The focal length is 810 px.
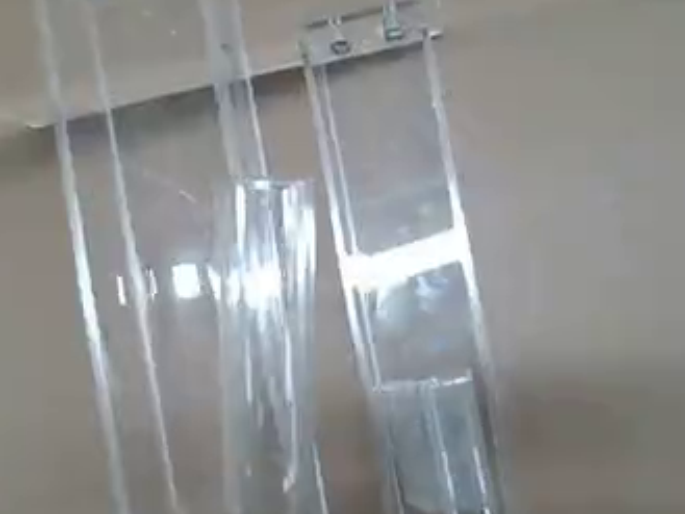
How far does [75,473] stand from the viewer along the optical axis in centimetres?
30.1

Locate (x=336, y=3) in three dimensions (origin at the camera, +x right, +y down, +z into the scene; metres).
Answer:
(-0.003, -0.094, 0.306)

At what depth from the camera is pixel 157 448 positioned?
0.291m

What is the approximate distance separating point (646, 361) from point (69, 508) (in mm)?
219

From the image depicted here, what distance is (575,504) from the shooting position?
277mm

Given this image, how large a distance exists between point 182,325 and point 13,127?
0.348 ft

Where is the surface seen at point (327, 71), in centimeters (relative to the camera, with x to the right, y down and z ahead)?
(-0.6, -6.8, 30.4)

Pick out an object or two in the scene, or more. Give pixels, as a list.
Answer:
- clear rack (150, 227)
- thermometer (267, 375)

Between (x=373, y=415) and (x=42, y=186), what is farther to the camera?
(x=42, y=186)

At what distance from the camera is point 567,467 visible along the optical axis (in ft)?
0.913

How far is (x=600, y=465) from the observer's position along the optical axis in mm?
277

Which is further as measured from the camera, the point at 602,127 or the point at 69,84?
the point at 69,84

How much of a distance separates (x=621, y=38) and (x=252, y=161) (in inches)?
5.44

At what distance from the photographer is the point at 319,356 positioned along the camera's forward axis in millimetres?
293

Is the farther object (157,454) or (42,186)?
(42,186)

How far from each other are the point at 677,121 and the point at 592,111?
29mm

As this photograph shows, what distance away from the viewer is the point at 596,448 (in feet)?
0.911

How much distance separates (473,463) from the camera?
28.2 cm
